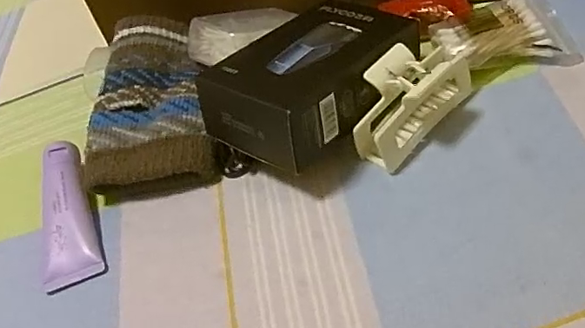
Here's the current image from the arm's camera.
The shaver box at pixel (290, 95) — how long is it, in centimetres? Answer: 14.4 cm
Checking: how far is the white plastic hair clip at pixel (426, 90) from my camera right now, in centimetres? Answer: 37.1 cm
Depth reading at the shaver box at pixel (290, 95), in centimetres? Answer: 35.1 cm
